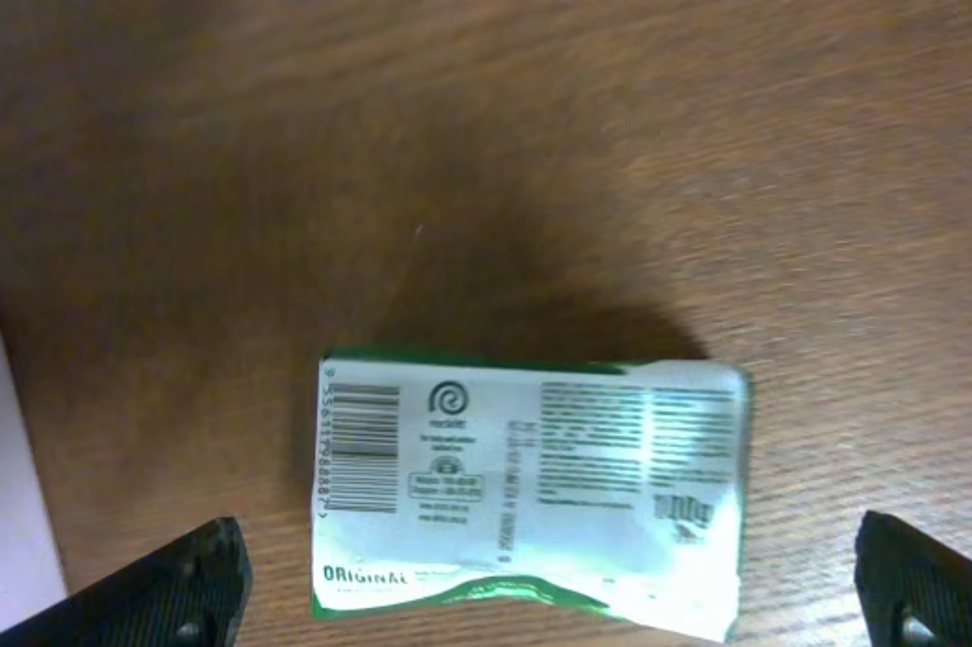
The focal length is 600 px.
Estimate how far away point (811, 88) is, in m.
0.141
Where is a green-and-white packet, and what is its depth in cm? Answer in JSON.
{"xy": [533, 490], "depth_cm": 11.8}
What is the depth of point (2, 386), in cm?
14.8
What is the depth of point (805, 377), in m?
0.144
